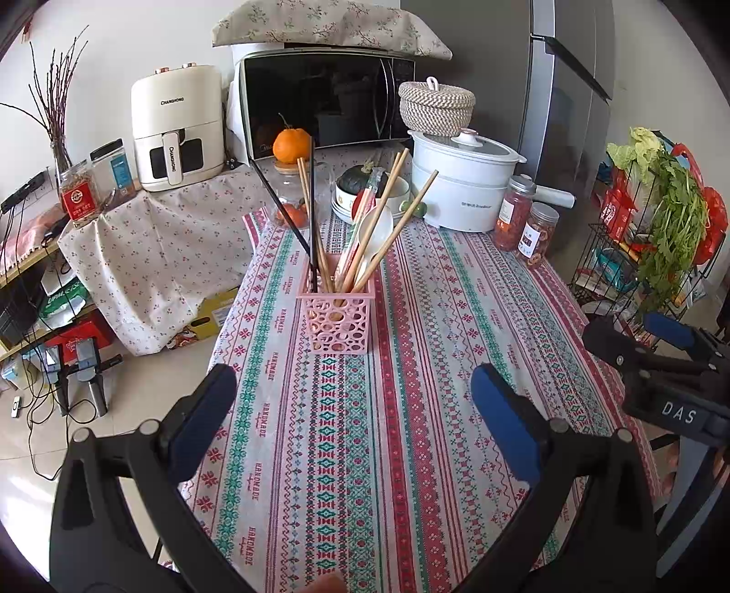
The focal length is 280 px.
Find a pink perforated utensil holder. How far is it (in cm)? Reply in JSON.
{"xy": [338, 318], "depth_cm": 29.3}
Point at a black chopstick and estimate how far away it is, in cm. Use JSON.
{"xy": [313, 256], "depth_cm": 30.8}
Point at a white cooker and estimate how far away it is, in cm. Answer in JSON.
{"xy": [475, 167], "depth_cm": 43.0}
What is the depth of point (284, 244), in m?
0.500
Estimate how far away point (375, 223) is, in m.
0.279
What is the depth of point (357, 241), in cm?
29.5
